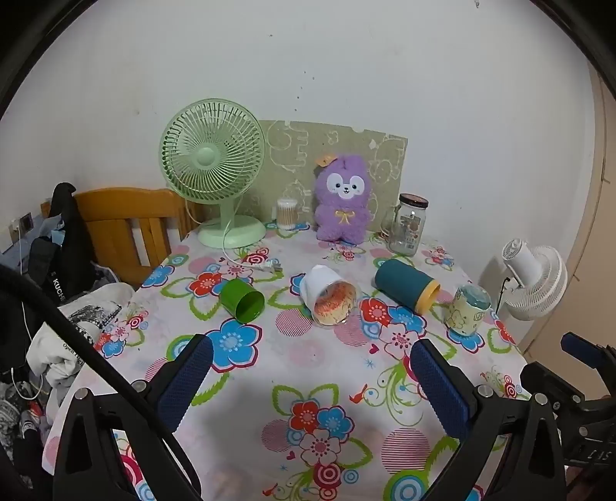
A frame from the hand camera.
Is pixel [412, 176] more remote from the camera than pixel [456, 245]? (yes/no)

No

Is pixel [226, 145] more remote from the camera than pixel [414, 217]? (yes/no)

No

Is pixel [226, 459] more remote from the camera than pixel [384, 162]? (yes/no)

No

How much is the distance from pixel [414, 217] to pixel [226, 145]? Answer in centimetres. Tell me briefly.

Close to 43 cm.

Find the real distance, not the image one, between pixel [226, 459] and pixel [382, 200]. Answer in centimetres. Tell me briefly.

~67 cm

